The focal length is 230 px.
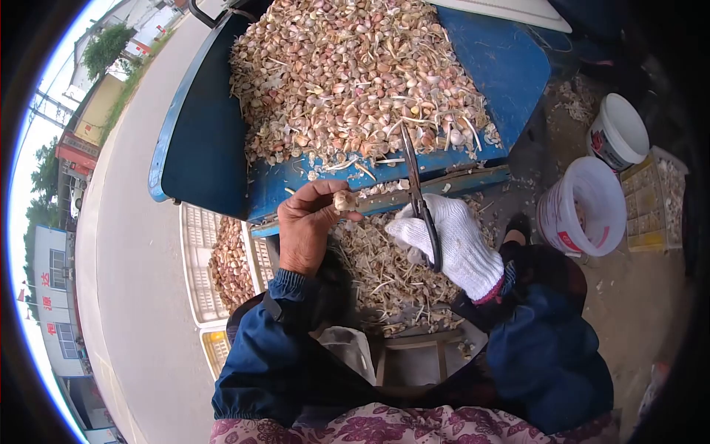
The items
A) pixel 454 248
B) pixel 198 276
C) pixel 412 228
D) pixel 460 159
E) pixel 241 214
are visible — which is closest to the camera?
pixel 454 248

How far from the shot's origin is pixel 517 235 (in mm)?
602

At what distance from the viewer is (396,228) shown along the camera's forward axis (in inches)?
9.85

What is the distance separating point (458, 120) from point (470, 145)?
0.189 feet

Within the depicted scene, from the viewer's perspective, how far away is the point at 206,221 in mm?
864

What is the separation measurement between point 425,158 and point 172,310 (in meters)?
1.62

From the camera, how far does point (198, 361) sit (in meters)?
0.95

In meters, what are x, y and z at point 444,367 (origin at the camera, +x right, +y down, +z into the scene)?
(0.268, 0.425, 0.550)

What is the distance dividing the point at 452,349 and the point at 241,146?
0.93 metres

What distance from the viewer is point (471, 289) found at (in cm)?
21.5

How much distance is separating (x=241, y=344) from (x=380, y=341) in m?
0.53

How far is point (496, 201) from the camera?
690 mm

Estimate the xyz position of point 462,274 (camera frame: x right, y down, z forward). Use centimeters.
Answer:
(11.1, 4.9, 21.3)

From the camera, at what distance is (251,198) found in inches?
21.13

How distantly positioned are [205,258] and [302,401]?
0.76 m

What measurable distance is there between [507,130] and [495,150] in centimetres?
5.4

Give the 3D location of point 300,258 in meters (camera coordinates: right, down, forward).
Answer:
(-0.063, 0.036, 0.256)

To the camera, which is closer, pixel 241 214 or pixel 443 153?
pixel 443 153

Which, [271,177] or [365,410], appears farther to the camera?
[271,177]

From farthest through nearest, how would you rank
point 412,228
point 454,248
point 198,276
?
point 198,276
point 412,228
point 454,248

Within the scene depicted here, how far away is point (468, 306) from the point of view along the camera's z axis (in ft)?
0.81

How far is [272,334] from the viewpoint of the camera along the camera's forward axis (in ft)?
0.84
